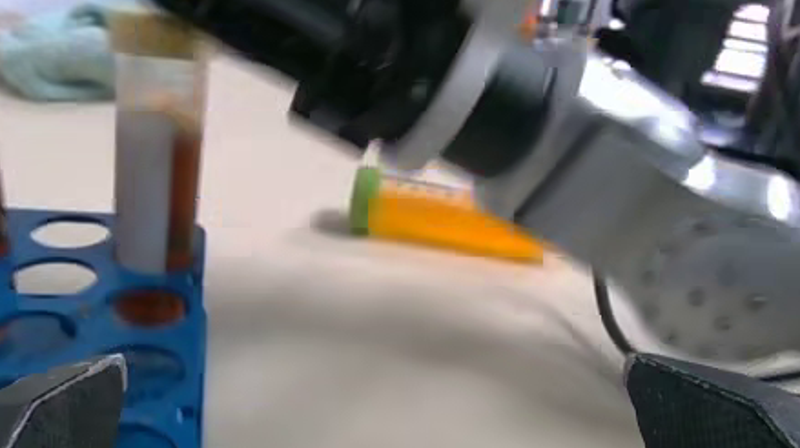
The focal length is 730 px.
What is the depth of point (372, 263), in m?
0.356
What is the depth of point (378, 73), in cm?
20.5
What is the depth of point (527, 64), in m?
0.218
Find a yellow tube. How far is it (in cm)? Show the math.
Pixel: (421, 213)
Edge pixels: (443, 249), (453, 190)
Apparent size = sqrt((453 - 443)^2 + (249 - 190)^2) = 60 px
Real size ≈ 3.1 cm
Distance from the camera = focal length * real size / apparent size = 730 * 3.1 / 60 = 37.7 cm
